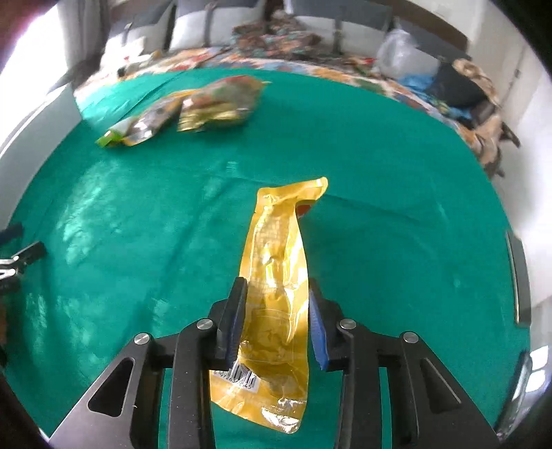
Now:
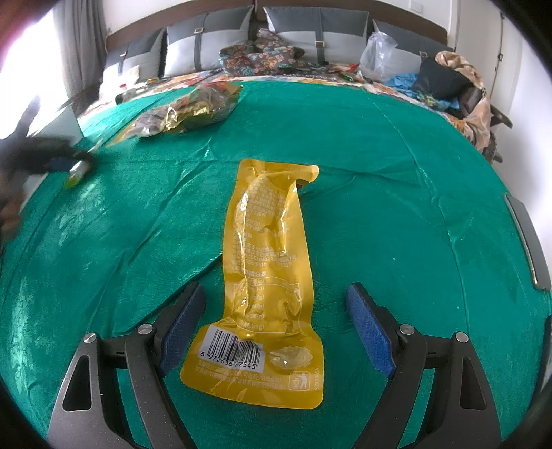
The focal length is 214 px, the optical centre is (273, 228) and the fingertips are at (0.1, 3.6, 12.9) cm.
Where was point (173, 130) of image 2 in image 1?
[189, 130]
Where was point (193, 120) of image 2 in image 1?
[213, 122]
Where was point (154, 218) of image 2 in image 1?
[177, 247]
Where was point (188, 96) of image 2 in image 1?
[211, 94]
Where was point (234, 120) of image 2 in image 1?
[256, 122]
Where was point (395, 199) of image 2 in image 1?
[405, 230]
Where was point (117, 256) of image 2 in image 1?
[142, 289]
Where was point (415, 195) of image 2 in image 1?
[423, 224]
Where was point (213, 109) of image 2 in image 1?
[237, 112]
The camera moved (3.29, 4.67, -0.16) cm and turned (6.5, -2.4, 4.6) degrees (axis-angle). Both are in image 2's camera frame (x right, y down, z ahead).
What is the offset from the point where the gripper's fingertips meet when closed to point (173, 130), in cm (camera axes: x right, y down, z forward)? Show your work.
Match in image 1: (189, 130)
Lens distortion: too large to triangulate
Estimated depth ≈ 23.4 cm
Right of the camera ≈ -12.9 cm
Down from the camera ≈ -12.6 cm
Offset = (right, down, depth) - fingertips = (-12.9, -12.6, 23.4) - (0.1, 3.6, 12.9) = (-13.0, -16.2, 10.5) cm
Between the fingers? no
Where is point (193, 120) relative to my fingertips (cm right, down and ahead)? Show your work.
Match in image 1: (213, 122)
Lens distortion: too large to triangulate
Estimated depth ≈ 22.9 cm
Right of the camera ≈ -10.0 cm
Down from the camera ≈ -13.4 cm
Offset = (right, down, depth) - fingertips = (-10.0, -13.4, 22.9) - (0.1, 3.6, 12.9) = (-10.1, -17.0, 10.0) cm
Between the fingers? no
